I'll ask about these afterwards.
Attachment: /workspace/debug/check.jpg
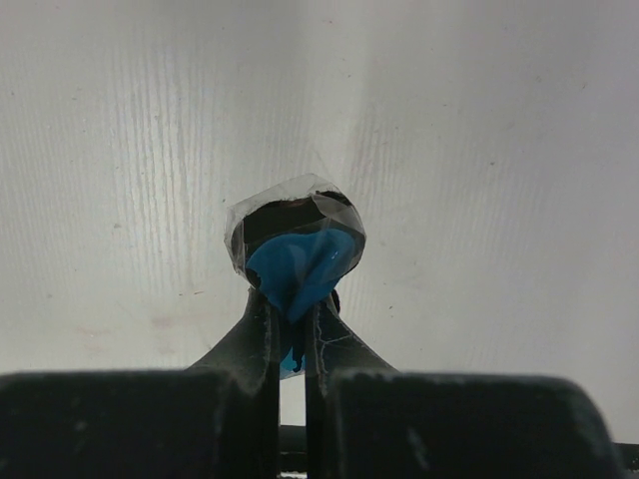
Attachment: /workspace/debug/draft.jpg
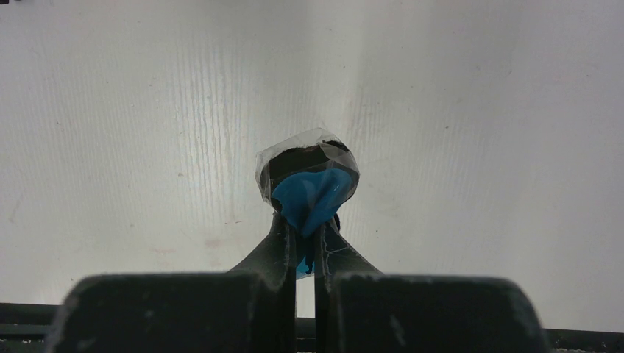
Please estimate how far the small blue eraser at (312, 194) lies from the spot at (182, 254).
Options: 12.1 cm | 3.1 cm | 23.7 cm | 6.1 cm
23.7 cm

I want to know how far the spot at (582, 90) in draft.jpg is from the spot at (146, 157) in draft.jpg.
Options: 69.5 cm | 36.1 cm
36.1 cm

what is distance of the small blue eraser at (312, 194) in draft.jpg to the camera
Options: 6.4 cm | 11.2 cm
11.2 cm

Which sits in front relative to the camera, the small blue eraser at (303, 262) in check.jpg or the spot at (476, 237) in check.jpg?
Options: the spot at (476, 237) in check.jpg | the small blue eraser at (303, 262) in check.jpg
the small blue eraser at (303, 262) in check.jpg

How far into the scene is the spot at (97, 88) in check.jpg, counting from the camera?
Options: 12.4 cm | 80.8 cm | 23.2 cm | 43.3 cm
23.2 cm

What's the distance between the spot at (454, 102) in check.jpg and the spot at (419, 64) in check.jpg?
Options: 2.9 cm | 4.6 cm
2.9 cm

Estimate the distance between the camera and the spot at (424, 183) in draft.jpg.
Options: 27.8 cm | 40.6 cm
27.8 cm

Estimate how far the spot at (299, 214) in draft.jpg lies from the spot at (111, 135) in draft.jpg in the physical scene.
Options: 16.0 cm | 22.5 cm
22.5 cm

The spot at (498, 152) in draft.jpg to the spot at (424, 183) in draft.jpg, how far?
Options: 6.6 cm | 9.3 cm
6.6 cm

